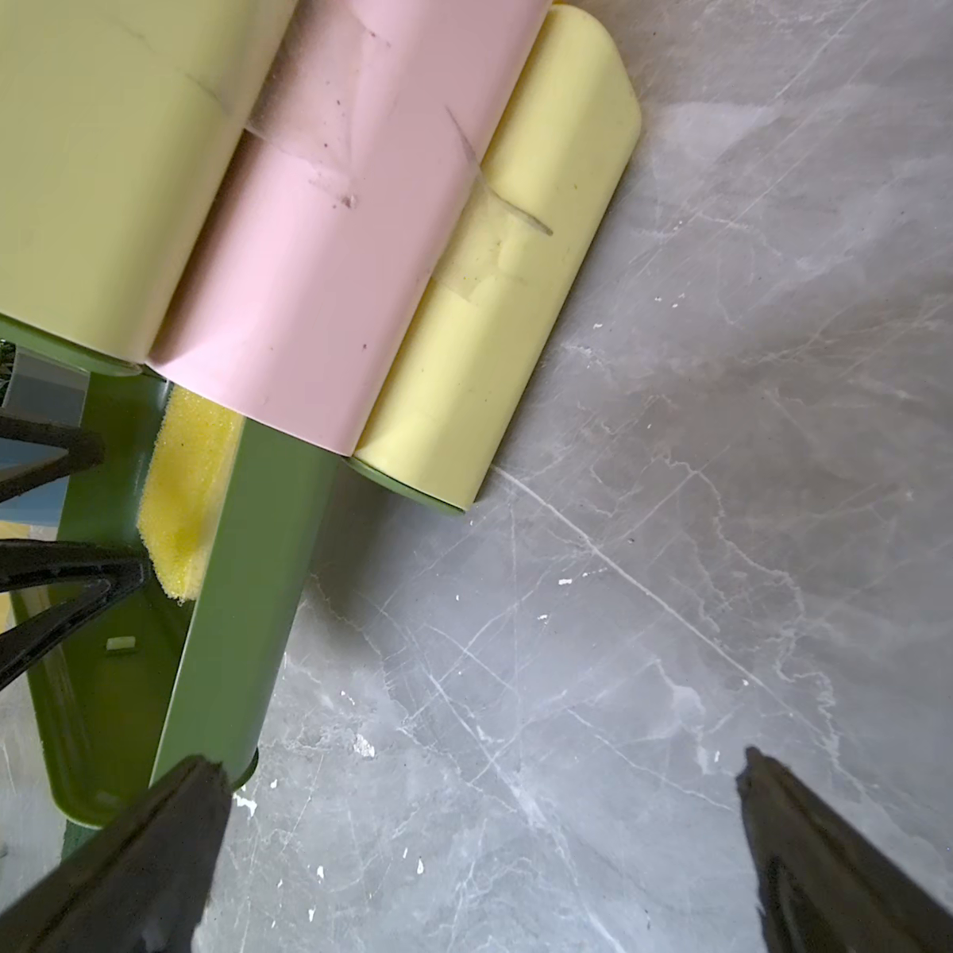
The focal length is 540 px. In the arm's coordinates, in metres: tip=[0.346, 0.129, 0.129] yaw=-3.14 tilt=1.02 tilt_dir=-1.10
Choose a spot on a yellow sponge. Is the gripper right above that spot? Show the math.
Yellow sponge: pixel (183, 484)
Going straight down, the gripper lands at: (676, 757)
Offset right in the image ≈ -0.188 m
Offset up in the image ≈ 0.106 m
Image right, in the arm's axes = (cos(yaw), sin(yaw)) = (cos(-3.14), sin(-3.14)) = (-1.000, -0.002)
Image up, in the arm's axes = (-sin(yaw), cos(yaw)) = (0.002, -1.000)
Move = offset right × image right + offset up × image up = -0.188 × (-1.000, -0.002) + 0.106 × (0.002, -1.000) = (0.188, -0.106) m
New position = tip + move = (0.346, 0.129) + (0.188, -0.106) = (0.534, 0.023) m
Length of the move = √(0.188² + (-0.106)²) = 0.216 m
Lined up (within 0.02 m)? 0.216 ≥ 0.02, so no
